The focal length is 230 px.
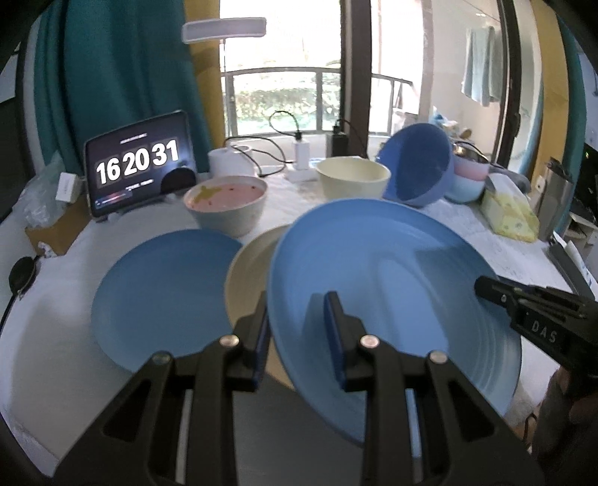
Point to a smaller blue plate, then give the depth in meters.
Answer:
(164, 295), 0.214 meters

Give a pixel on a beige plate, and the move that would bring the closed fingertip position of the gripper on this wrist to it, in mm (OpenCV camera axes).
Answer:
[248, 276], offset (-39, -6, 51)

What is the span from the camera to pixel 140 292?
21.0 centimetres

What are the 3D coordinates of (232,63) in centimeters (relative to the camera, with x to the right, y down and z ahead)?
(-52.6, -145.3, 140.5)

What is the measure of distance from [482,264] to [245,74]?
200.8 cm

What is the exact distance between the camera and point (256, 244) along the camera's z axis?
0.21 m

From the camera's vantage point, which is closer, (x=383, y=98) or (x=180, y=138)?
(x=180, y=138)

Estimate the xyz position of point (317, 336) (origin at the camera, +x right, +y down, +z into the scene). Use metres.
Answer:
(0.011, 0.048, 0.110)

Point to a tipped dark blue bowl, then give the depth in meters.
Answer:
[418, 168], 0.378 meters

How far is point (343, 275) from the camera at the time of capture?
0.495 feet

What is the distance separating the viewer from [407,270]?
0.17 metres

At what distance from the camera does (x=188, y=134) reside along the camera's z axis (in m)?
0.40

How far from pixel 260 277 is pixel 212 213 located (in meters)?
0.11

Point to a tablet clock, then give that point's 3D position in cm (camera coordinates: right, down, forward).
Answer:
[138,164], at (-31.5, -15.3, 35.8)

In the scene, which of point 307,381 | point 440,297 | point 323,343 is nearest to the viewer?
point 307,381

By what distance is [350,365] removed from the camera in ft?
0.23

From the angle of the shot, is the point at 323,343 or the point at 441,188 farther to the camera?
the point at 441,188

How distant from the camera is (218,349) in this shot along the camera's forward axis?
0.07m

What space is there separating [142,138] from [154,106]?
79 millimetres

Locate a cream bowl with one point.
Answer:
(353, 181)

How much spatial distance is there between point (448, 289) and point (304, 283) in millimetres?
123

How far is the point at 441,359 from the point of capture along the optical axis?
6.2 cm
